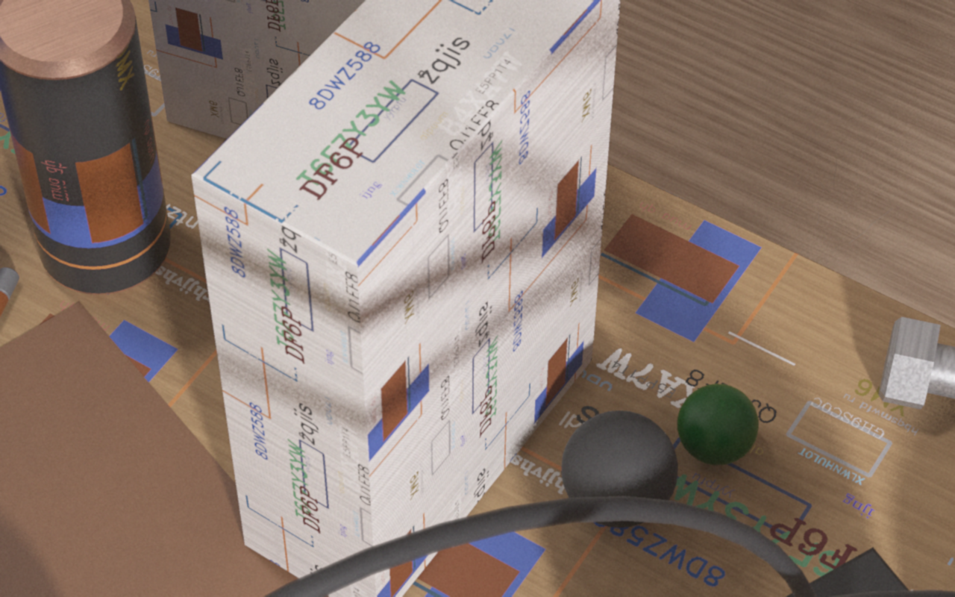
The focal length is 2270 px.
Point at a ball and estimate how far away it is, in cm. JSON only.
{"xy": [619, 460], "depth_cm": 81.2}
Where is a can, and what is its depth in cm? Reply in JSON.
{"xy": [84, 140], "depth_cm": 83.0}
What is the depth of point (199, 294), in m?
0.908
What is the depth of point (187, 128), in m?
0.961
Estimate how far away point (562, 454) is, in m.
0.833
